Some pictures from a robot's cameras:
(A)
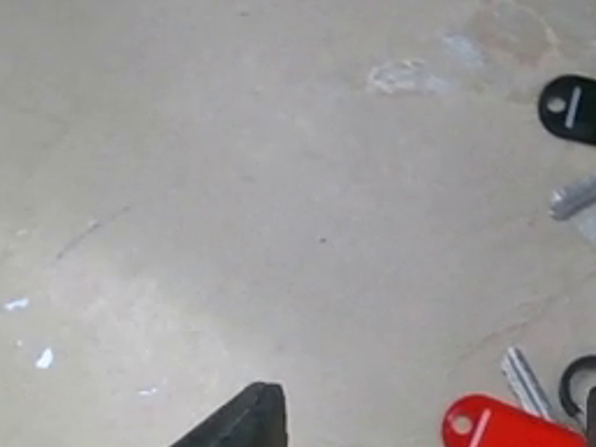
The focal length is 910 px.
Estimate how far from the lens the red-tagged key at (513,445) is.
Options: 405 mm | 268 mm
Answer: 268 mm
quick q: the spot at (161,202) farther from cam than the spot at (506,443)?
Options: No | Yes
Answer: Yes
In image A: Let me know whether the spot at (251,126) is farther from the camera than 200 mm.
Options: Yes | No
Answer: Yes
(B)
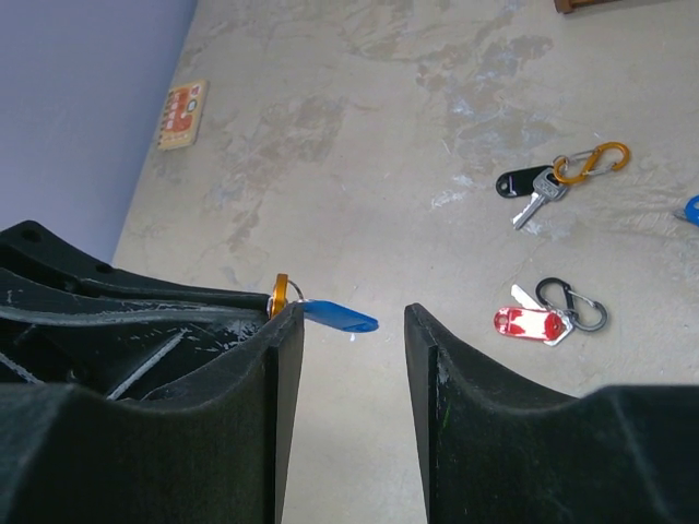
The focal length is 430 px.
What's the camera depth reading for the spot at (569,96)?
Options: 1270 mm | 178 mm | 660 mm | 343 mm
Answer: 343 mm
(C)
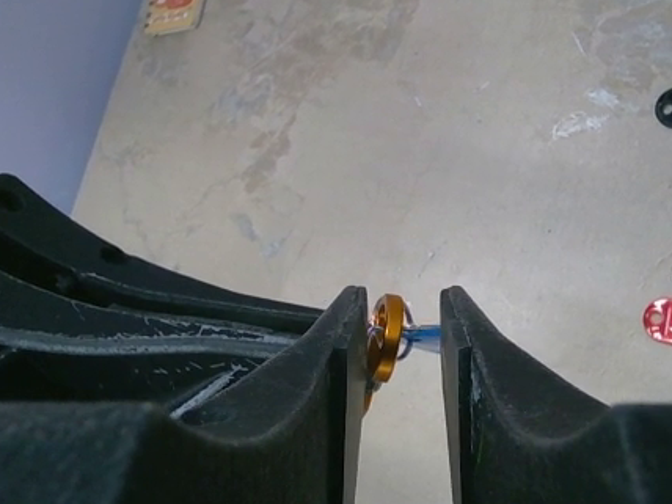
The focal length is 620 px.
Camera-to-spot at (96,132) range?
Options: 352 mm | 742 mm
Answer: 742 mm
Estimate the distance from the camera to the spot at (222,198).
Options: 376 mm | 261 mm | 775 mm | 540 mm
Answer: 540 mm
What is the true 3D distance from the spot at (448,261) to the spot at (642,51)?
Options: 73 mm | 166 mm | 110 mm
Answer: 166 mm
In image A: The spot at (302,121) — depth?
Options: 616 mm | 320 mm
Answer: 320 mm
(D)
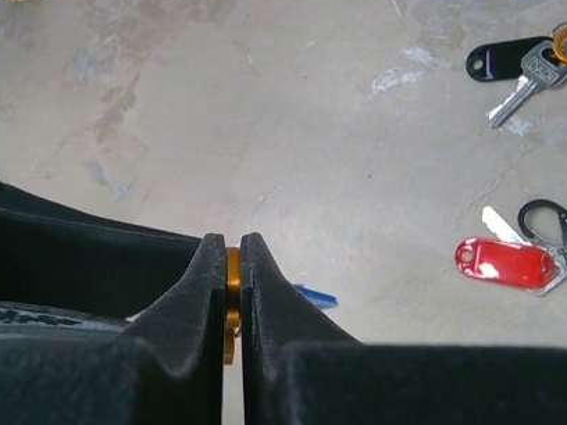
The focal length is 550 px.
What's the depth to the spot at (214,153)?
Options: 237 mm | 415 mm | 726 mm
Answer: 415 mm
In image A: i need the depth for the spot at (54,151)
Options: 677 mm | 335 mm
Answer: 335 mm
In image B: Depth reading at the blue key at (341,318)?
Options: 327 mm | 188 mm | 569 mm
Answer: 188 mm
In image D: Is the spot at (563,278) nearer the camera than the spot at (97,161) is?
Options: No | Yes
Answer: Yes
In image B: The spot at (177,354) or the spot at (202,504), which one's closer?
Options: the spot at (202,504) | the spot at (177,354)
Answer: the spot at (202,504)
